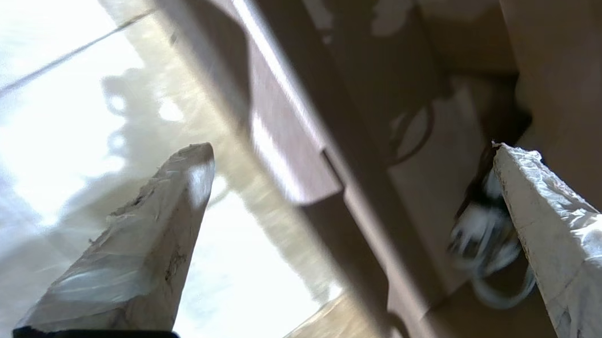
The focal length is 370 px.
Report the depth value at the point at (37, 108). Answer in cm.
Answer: about 47.4 cm
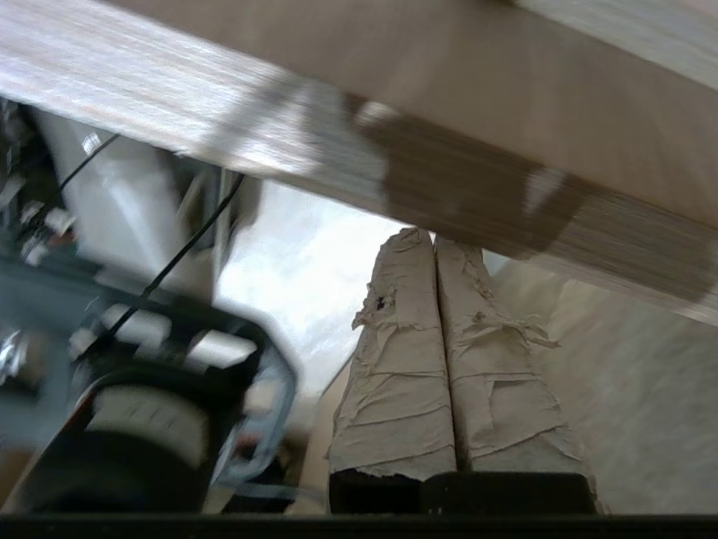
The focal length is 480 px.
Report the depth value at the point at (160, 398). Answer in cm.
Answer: about 28.9 cm
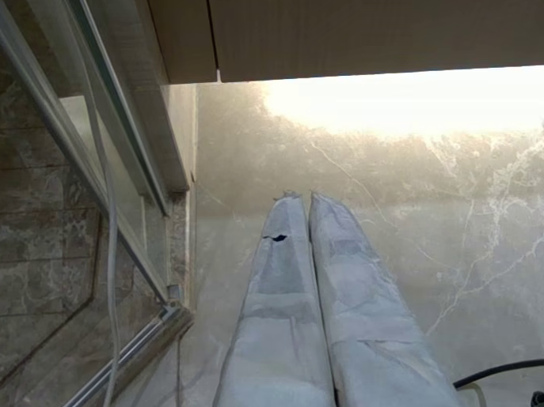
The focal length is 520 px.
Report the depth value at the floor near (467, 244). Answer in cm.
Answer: about 70.4 cm
